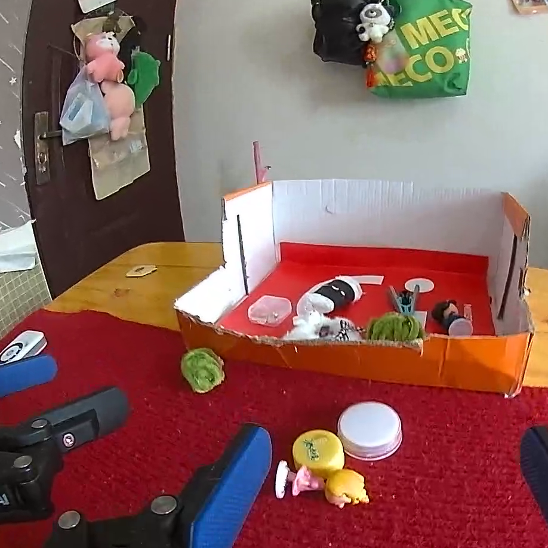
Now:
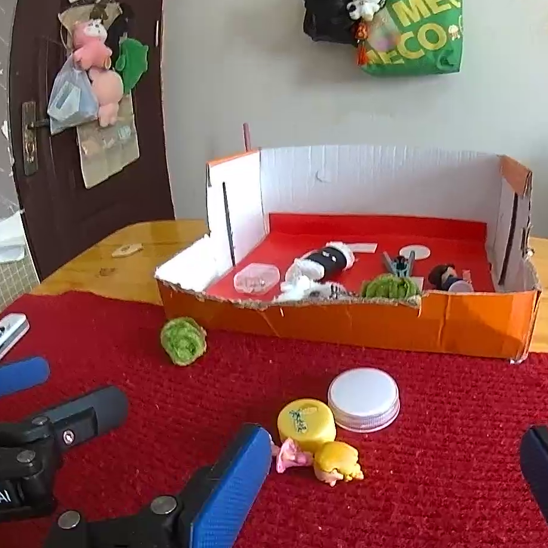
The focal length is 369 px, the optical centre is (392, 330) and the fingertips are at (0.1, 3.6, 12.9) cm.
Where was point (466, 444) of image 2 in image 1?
[461, 472]
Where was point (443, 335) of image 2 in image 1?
[443, 372]
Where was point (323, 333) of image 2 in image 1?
[332, 367]
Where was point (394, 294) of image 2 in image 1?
[398, 334]
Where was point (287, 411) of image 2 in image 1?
[301, 440]
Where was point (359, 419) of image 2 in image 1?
[365, 449]
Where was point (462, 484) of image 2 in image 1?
[456, 508]
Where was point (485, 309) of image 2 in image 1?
[481, 351]
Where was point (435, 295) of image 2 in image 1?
[436, 339]
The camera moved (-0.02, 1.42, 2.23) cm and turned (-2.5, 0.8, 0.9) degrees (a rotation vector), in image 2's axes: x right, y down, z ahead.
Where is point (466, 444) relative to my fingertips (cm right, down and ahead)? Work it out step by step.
Match in image 1: (461, 472)
Lens distortion: small
With the camera's turn undone = (461, 472) rotated by (2.5, -0.8, -0.9) degrees = (457, 452)
Shift in x = 457 - 466 = -9 px, too small to triangulate
Depth by eye ~ 18.2 cm
Right of the camera ~ 3.8 cm
Down from the camera ~ 5.9 cm
From the fingertips = (right, down, depth) - fingertips = (3.8, 5.9, 18.2) - (0.1, 3.6, 12.9) = (3.7, 2.3, 5.3) cm
Between the fingers? no
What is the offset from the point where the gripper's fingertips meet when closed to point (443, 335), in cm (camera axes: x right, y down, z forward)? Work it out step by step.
Match in image 1: (443, 372)
Lens distortion: small
With the camera's turn undone = (443, 372) rotated by (2.5, -0.8, -0.9) degrees = (438, 355)
Shift in y = 355 - 335 = 20 px
Pixels from centre = 355 - 330 = 25 px
Depth = (focal length * move down - pixels from centre * move ahead) / shift = (369 * 1.42 - 25 * 2.23) / 20 = (523.98 - 55.75) / 20 = 468.23 / 20 = 23.4 cm
Right of the camera = (x - centre x) * depth / focal length = (443 - 392) * 23.4 / 369 = 3.2 cm
Down from the camera = (y - centre y) * depth / focal length = (335 - 330) * 23.4 / 369 = 0.3 cm
From the fingertips = (right, down, depth) - fingertips = (3.2, 0.3, 23.4) - (0.1, 3.6, 12.9) = (3.1, -3.3, 10.5) cm
Between the fingers? no
